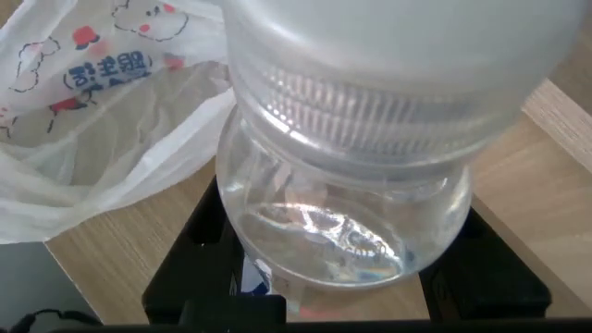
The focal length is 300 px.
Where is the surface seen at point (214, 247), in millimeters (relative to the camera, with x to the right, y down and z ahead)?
(-21, 22, 79)

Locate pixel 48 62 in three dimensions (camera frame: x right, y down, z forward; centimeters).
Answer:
(-26.7, -11.1, 32.3)

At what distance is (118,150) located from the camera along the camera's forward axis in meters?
0.363

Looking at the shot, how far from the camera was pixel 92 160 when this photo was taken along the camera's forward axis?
0.354 meters

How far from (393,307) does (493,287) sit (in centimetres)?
36.2

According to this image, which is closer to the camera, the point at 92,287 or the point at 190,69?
the point at 92,287

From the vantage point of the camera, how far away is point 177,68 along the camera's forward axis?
42.9 cm

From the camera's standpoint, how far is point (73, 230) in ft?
1.069

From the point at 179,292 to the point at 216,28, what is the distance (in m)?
0.399

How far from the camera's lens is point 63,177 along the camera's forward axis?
0.339m

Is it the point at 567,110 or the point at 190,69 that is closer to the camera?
the point at 567,110

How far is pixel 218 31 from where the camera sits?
1.327 feet

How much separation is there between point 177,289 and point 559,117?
9.24 inches

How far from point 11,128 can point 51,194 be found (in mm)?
93

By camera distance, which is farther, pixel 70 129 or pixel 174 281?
pixel 70 129

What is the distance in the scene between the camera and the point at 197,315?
0.204 feet

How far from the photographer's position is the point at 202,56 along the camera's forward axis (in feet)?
1.420
